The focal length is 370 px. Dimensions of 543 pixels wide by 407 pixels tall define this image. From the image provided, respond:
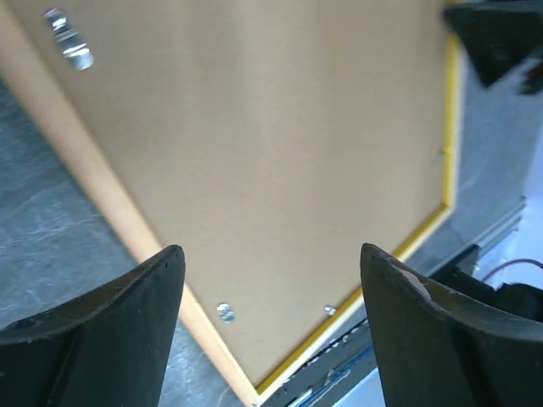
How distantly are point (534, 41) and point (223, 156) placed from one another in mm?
237

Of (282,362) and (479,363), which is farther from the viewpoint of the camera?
(282,362)

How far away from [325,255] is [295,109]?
149 mm

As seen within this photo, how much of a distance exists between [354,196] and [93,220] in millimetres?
225

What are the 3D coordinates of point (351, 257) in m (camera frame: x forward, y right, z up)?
(0.378, 0.083, -0.056)

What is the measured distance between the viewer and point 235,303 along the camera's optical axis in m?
0.29

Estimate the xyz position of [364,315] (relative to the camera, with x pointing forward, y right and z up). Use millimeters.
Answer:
(447, 114, -137)

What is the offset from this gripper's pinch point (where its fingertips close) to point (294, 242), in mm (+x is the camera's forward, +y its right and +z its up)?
(163, 20, -14)

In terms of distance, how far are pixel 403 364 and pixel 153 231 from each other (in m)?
0.17

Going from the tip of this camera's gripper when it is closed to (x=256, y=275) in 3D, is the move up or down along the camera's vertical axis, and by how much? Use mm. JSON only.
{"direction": "down", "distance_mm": 39}

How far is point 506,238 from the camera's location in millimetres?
725

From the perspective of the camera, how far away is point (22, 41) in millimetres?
153

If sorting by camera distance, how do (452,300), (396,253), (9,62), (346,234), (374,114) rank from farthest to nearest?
1. (396,253)
2. (346,234)
3. (374,114)
4. (9,62)
5. (452,300)

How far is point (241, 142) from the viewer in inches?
9.47

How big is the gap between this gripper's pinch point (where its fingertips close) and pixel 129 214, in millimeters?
100

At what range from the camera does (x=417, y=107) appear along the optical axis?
0.35 metres

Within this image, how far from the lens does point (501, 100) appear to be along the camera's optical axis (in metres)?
0.47

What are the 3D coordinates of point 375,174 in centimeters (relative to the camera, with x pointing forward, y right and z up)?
(35.0, 10.0, 2.8)

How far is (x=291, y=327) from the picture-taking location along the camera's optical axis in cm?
35.6

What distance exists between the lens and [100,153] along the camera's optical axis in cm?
18.7

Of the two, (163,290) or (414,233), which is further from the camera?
(414,233)

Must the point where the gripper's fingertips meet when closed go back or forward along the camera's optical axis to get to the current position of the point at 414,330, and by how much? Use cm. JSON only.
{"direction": "back", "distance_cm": 6.0}

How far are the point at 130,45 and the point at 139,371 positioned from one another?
0.490 feet

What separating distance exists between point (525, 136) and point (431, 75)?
34.6 centimetres

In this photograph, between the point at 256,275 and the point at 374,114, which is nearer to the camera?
the point at 256,275

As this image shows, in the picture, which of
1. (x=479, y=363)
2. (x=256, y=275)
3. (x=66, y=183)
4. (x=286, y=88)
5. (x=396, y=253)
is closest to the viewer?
(x=479, y=363)

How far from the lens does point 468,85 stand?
1.326 ft
